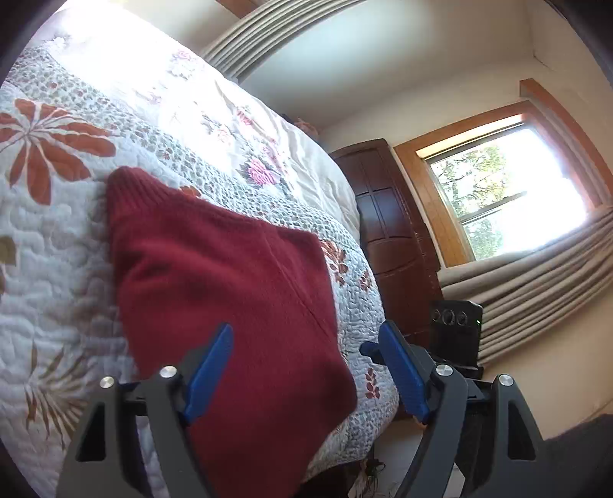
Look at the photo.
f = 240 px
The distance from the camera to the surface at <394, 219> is 130.2 cm.
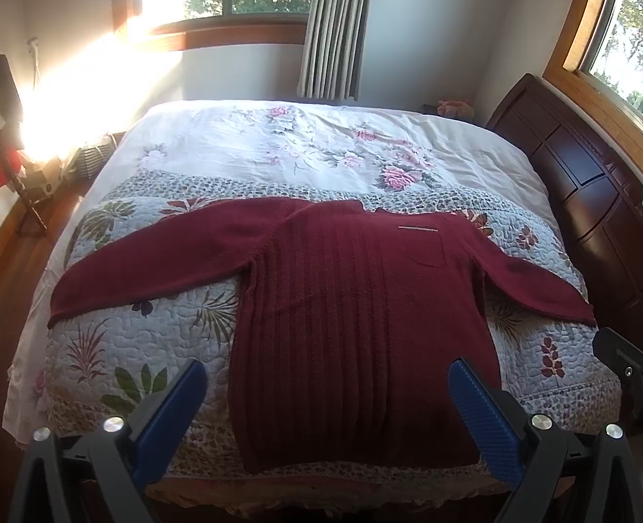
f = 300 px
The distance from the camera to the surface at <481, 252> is 58.1 cm.
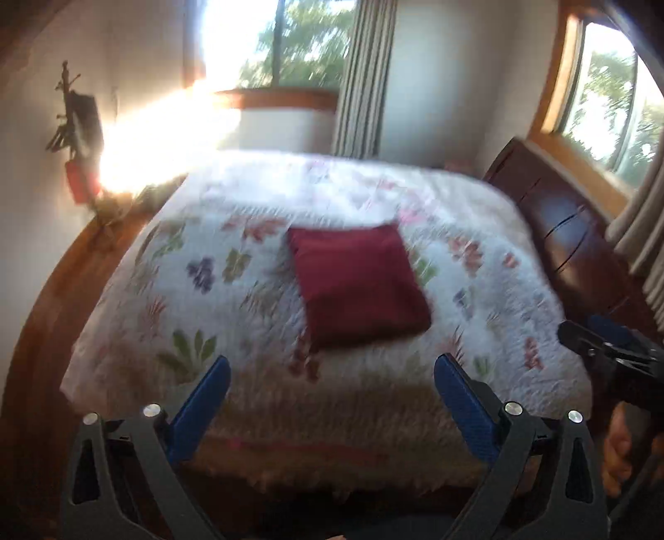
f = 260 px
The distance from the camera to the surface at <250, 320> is 45.6 cm.
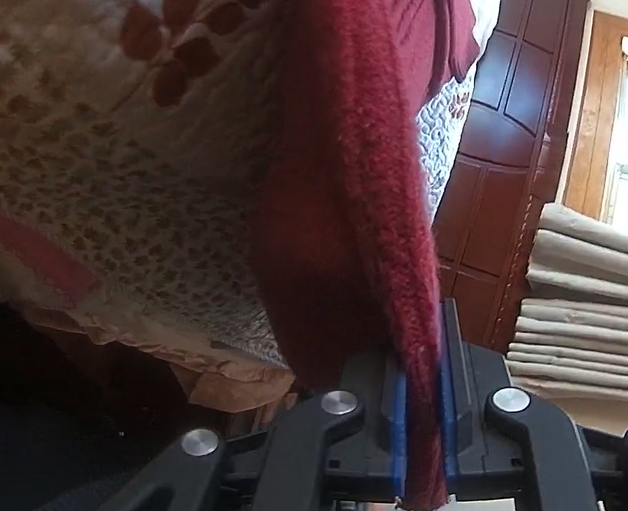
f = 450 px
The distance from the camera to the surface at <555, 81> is 133.8 cm.
